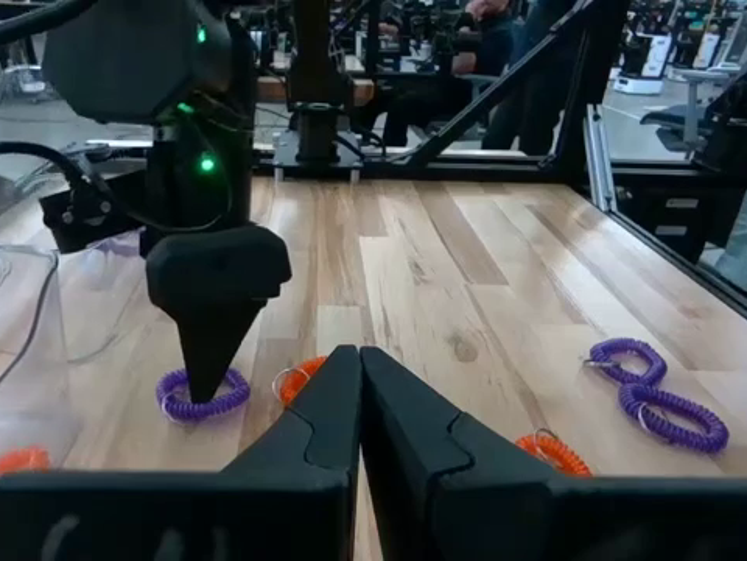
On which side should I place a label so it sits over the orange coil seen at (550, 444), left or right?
Right
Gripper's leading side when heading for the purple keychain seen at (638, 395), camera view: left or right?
Right
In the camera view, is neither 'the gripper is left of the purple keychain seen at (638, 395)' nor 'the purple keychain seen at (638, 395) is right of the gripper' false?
Yes
